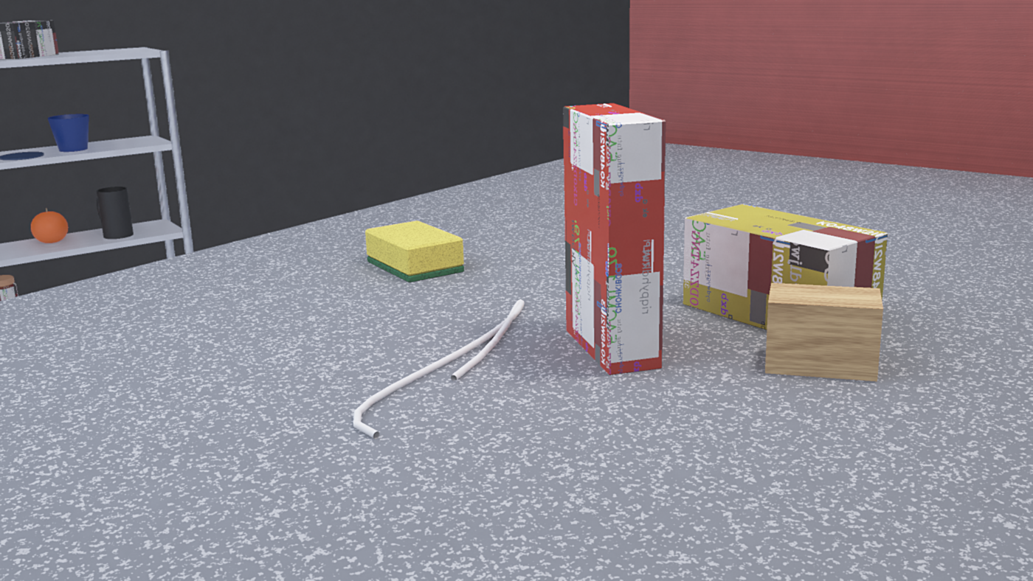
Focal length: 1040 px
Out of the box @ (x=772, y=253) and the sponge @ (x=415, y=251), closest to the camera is the box.
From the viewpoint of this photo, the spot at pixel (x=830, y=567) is 472 millimeters away.
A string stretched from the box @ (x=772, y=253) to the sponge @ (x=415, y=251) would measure 319 millimeters.
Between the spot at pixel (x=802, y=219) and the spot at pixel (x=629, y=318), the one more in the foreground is the spot at pixel (x=629, y=318).
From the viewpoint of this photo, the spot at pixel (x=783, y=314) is 682 millimeters away.
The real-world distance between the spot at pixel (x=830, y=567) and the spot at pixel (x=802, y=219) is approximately 385 millimeters.
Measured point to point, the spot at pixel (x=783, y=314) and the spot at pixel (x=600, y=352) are 125 millimeters apart.
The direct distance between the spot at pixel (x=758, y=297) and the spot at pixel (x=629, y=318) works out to 137 millimeters.
